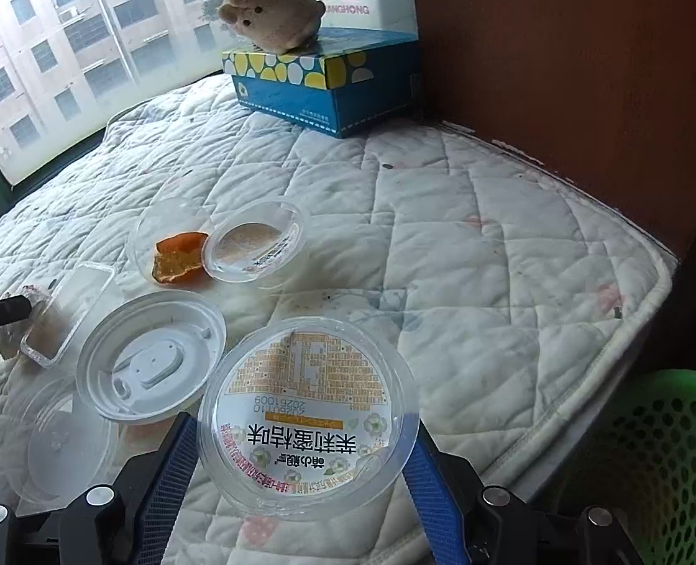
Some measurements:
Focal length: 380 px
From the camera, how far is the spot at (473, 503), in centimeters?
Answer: Approximately 7.1 cm.
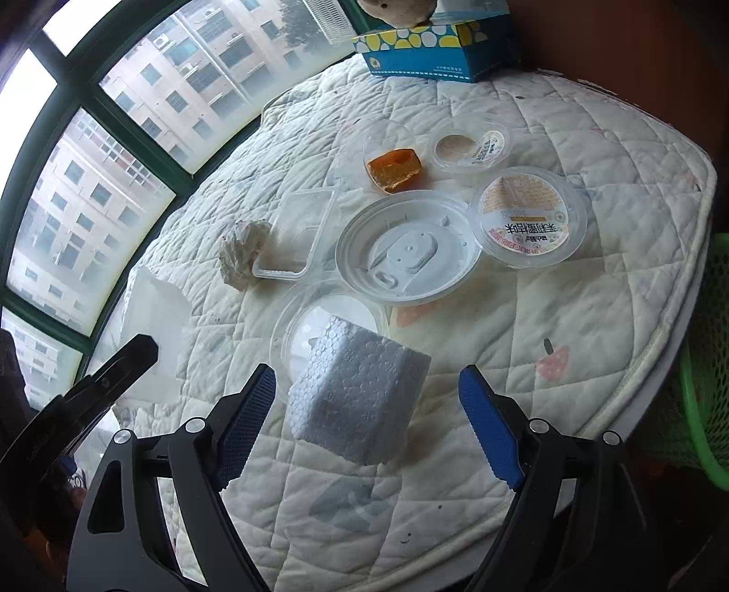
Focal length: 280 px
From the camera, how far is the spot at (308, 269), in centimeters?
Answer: Approximately 22.3 cm.
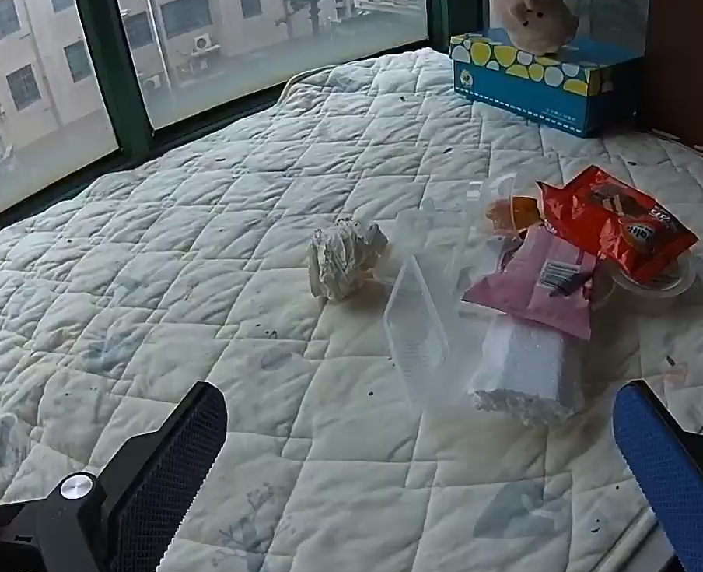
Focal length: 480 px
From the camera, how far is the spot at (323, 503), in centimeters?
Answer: Approximately 25.1 cm.
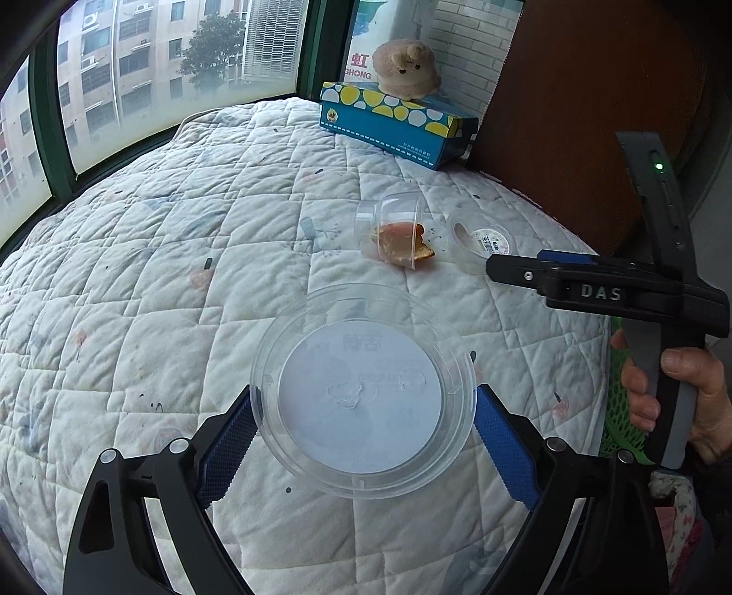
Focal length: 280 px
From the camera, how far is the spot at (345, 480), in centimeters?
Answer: Approximately 9.9 cm.
